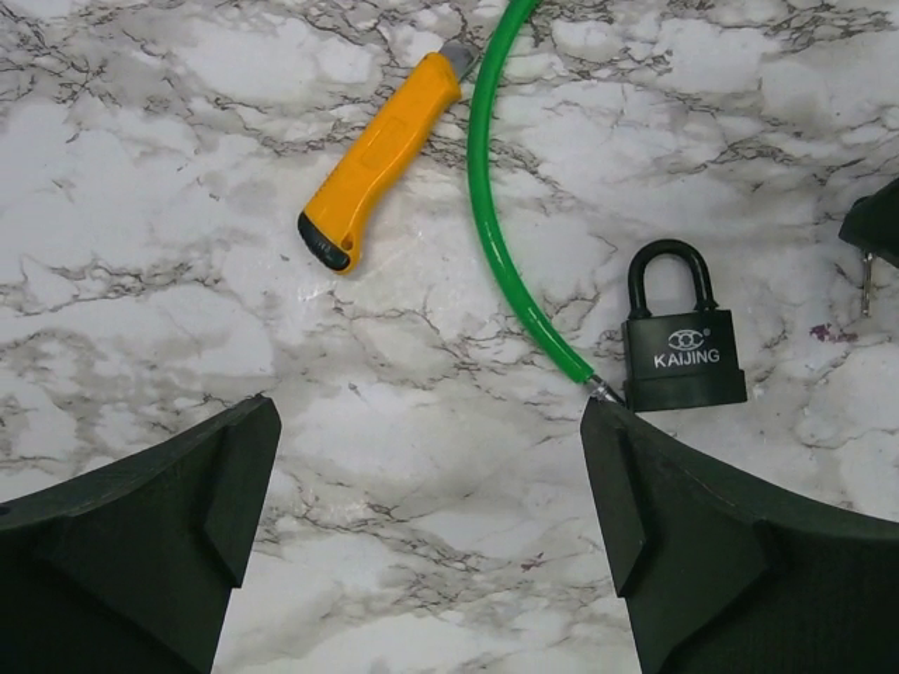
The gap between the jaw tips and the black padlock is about 17 centimetres.
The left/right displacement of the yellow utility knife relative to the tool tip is 3 centimetres to the left.
